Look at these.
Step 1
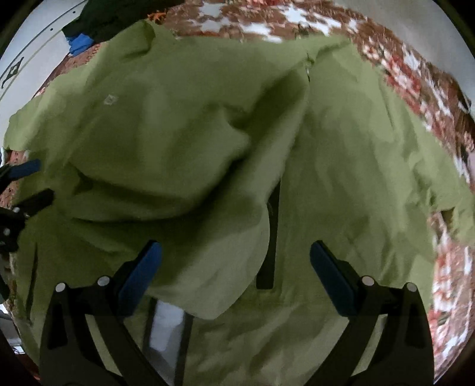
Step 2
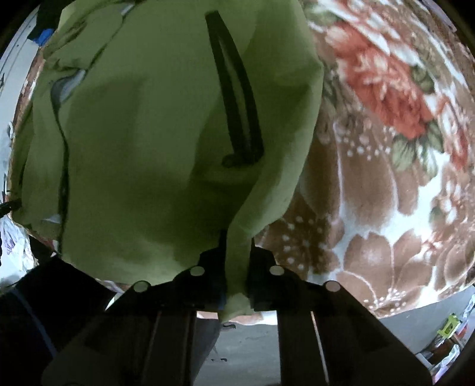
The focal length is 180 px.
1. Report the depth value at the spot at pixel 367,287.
0.139 metres
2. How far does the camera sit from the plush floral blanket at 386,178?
0.126 metres
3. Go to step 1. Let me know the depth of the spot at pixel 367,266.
0.147 metres
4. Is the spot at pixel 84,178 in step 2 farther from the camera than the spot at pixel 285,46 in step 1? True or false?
false
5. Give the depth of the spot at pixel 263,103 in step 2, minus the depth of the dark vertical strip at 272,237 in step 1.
-0.023 metres
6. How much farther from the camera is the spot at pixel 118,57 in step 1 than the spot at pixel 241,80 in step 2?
0.100 metres
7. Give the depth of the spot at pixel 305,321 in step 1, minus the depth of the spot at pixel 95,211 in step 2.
-0.032 metres
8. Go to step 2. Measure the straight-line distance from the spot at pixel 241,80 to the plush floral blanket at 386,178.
0.156 metres
